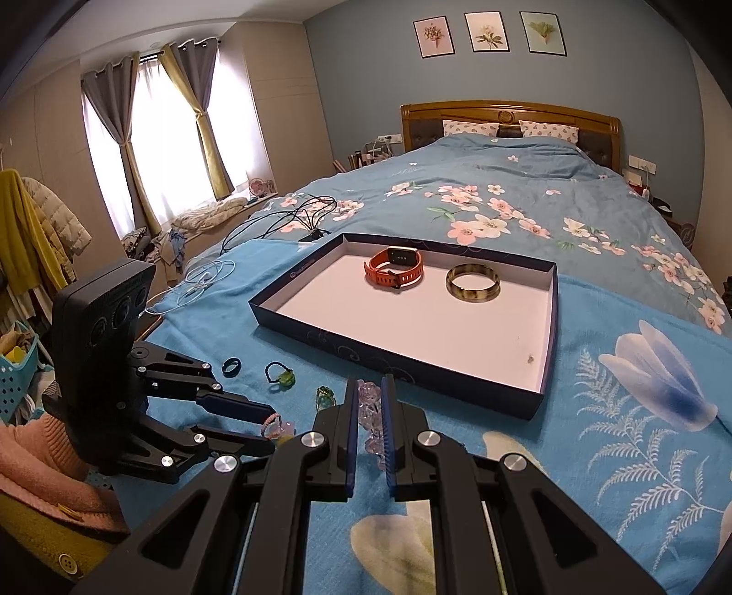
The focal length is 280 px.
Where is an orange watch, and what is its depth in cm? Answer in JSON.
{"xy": [395, 255], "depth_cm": 35.4}
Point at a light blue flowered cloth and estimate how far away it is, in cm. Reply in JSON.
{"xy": [532, 197], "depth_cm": 77.4}
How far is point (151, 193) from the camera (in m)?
1.670
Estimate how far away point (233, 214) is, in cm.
204.3
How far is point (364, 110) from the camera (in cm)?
216.9
